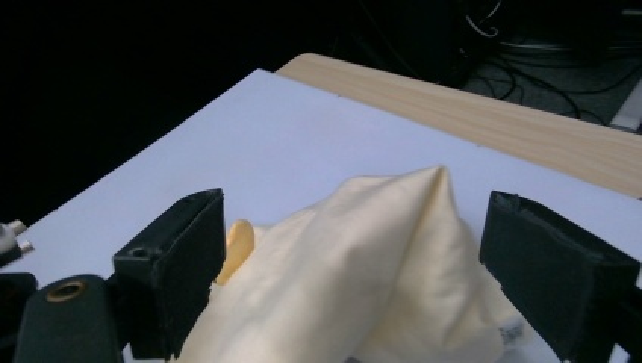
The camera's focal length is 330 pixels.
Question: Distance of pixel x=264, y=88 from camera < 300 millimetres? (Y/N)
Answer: N

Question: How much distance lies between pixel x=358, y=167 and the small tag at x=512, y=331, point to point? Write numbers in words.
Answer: Two hundred millimetres

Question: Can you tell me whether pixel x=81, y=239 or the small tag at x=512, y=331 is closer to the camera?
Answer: The small tag at x=512, y=331

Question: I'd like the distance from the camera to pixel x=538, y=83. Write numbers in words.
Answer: One thousand three hundred sixty millimetres

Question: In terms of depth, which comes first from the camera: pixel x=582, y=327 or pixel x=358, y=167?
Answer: Pixel x=582, y=327

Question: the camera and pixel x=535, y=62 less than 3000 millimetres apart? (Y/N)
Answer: Y

